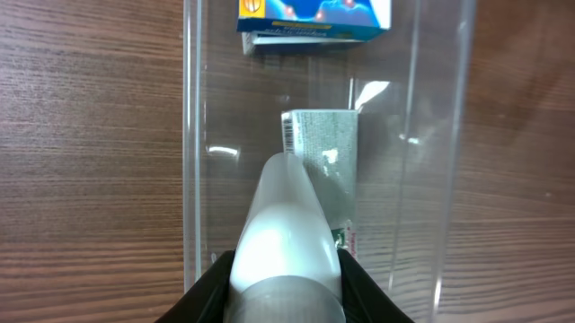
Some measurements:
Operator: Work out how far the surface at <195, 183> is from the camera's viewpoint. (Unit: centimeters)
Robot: about 20.8 centimeters
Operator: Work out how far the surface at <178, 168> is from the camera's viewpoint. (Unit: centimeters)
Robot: about 20.4 centimeters
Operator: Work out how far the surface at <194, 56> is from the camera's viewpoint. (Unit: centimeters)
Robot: about 19.8 centimeters
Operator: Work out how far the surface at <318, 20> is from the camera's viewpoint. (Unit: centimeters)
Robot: about 14.9 centimeters
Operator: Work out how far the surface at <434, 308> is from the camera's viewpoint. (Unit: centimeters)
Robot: about 29.1 centimeters
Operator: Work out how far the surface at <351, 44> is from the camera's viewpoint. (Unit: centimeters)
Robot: about 20.4 centimeters
